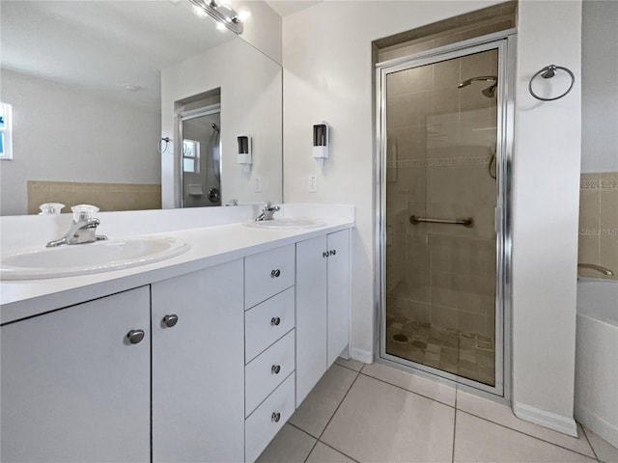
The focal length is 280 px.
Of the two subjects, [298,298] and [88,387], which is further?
[298,298]

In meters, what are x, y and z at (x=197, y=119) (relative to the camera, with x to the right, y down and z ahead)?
(-0.58, -0.59, 1.45)

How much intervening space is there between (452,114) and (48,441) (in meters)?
2.00

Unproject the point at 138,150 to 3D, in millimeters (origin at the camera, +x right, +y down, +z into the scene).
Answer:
(-720, -341, 1176)

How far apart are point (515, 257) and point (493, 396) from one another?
771 millimetres

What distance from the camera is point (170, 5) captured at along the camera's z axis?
4.27 feet

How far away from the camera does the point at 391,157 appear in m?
1.76

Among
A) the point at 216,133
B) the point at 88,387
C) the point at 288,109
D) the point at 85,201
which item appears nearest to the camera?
the point at 88,387

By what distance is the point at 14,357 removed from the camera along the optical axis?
44 centimetres

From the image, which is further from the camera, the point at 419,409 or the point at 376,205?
the point at 376,205

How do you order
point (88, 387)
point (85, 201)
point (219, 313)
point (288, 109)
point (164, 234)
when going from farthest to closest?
point (288, 109), point (164, 234), point (85, 201), point (219, 313), point (88, 387)

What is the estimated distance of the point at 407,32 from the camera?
1589mm

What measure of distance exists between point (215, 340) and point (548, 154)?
155cm

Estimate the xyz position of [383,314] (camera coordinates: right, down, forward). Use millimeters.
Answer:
(487, 544, 1812)

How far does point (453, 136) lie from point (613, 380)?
1.34 meters

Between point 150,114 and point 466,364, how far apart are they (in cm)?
209

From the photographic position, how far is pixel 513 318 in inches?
54.2

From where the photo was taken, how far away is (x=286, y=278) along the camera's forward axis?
3.71 feet

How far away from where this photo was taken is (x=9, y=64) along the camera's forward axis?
2.77 ft

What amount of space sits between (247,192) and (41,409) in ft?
4.83

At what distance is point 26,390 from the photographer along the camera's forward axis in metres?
0.46

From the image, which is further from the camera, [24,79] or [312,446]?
[312,446]

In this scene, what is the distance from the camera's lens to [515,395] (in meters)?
1.37
